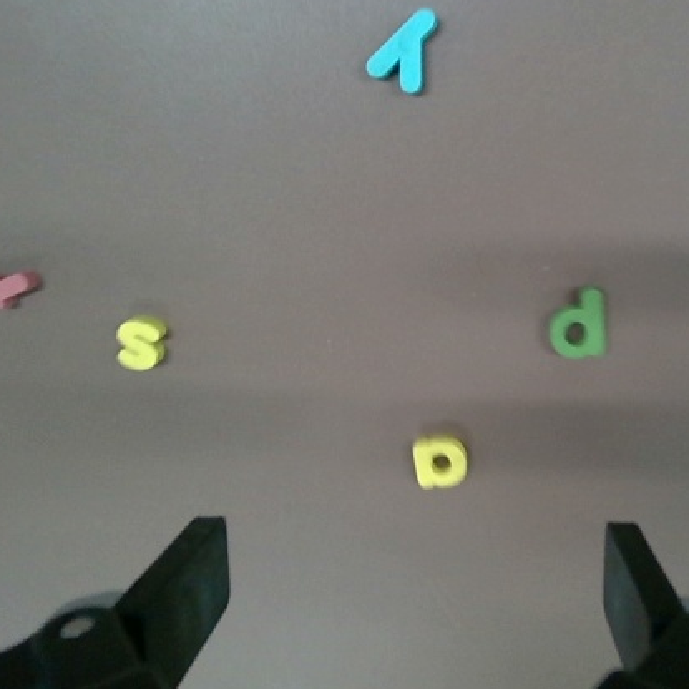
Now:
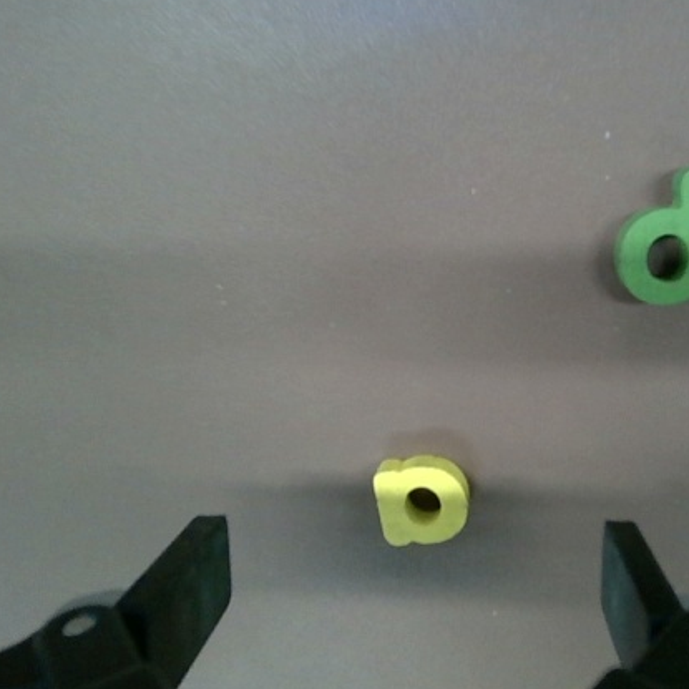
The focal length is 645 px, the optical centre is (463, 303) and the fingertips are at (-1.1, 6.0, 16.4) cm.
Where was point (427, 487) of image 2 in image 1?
[443, 454]
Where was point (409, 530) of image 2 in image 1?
[433, 479]
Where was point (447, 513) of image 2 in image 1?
[455, 469]
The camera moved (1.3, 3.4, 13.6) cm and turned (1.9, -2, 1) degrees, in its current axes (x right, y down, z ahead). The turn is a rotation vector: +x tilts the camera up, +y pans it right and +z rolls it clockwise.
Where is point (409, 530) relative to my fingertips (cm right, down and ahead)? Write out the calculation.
Match in image 1: (433, 479)
Lens distortion: small
Corrected for the turn = (433, 479) rotated by (-1.9, 2, -1) degrees = (459, 502)
Shift in x = 459 - 409 = 50 px
Pixels from centre = 459 - 463 = -4 px
Depth = (focal length * move right - pixels from centre * move ahead) / shift = (645 * 1.3 - (-4) * 13.6) / 50 = (838.5 - (-54.4)) / 50 = 892.9 / 50 = 17.9 cm
Right of the camera = (x - centre x) * depth / focal length = (409 - 463) * 17.9 / 645 = -1.5 cm
Down from the camera = (y - centre y) * depth / focal length = (530 - 303) * 17.9 / 645 = 6.3 cm
Offset = (right, down, depth) - fingertips = (-1.5, 6.3, 17.9) - (-1.1, 6.0, 16.4) = (-0.4, 0.3, 1.5) cm
Is that point where the fingertips would close? maybe
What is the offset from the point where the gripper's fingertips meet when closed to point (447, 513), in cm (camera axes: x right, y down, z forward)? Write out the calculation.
Match in image 1: (455, 469)
Lens distortion: small
Corrected for the turn = (455, 469) rotated by (-1.9, 2, -1) degrees = (481, 492)
Shift in x = 481 - 447 = 34 px
Pixels from centre = 481 - 463 = 18 px
Depth = (focal length * move right - pixels from centre * move ahead) / shift = (645 * 1.3 - 18 * 13.6) / 34 = (838.5 - 244.8) / 34 = 593.7 / 34 = 17.5 cm
Right of the camera = (x - centre x) * depth / focal length = (447 - 463) * 17.5 / 645 = -0.4 cm
Down from the camera = (y - centre y) * depth / focal length = (513 - 303) * 17.5 / 645 = 5.7 cm
Offset = (right, down, depth) - fingertips = (-0.4, 5.7, 17.5) - (-1.1, 6.0, 16.4) = (0.7, -0.3, 1.1) cm
Is that point where the fingertips would close? maybe
